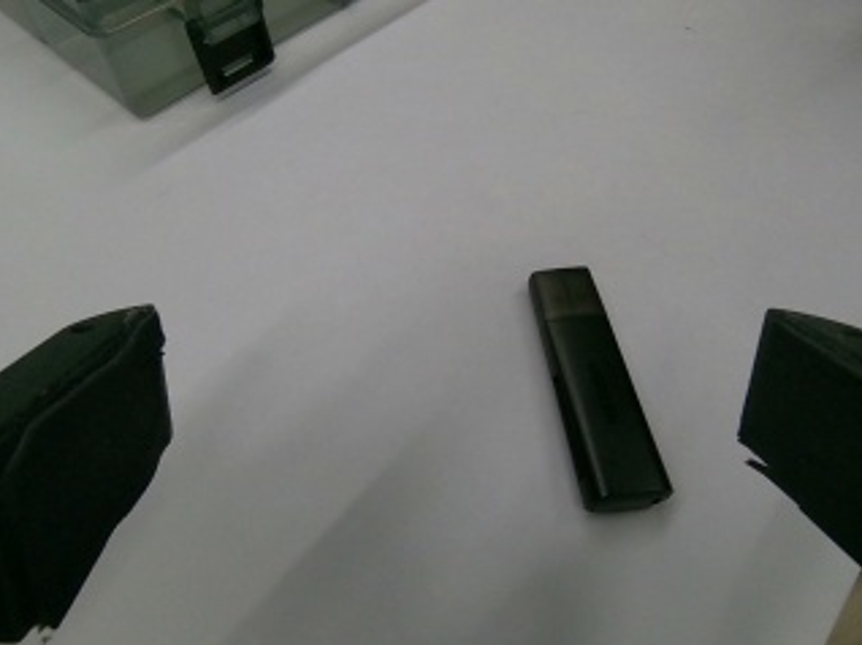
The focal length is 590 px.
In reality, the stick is 1.8 centimeters wide.
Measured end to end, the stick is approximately 6.2 centimeters.
